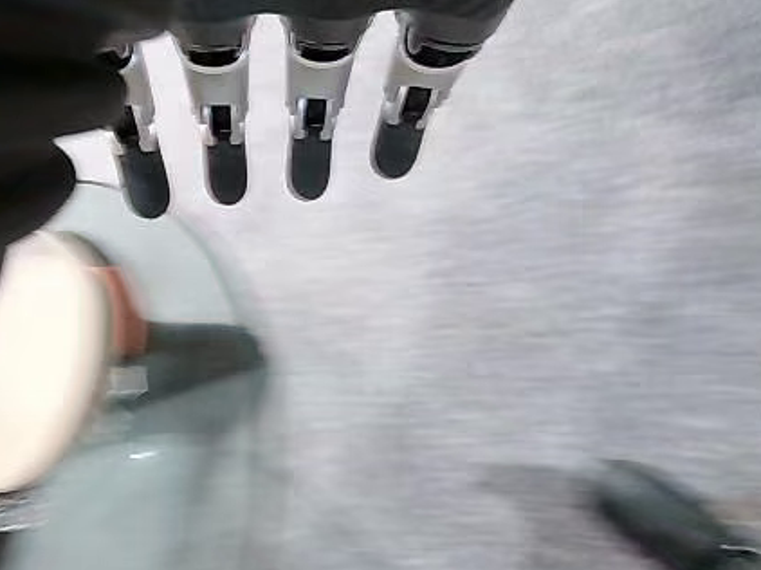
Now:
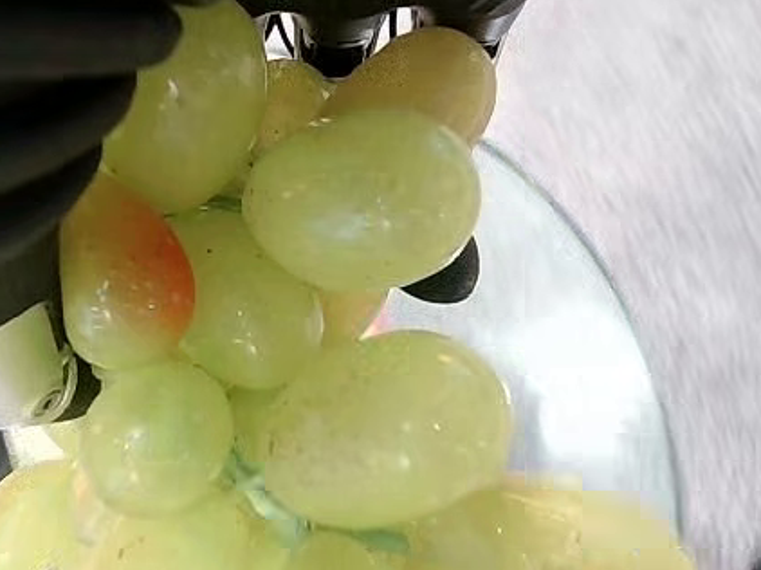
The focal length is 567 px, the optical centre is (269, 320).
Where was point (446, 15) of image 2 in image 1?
on the gripper
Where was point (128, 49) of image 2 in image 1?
on the gripper
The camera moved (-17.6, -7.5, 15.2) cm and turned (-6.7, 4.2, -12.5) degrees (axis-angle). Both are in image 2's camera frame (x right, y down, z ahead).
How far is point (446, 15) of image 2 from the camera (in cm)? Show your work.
Same point in image 1: it moves with the camera, so can't triangulate
Estimated depth ≈ 8.5 cm
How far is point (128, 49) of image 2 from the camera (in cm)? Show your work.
Same point in image 1: it moves with the camera, so can't triangulate
Estimated depth ≈ 5.3 cm
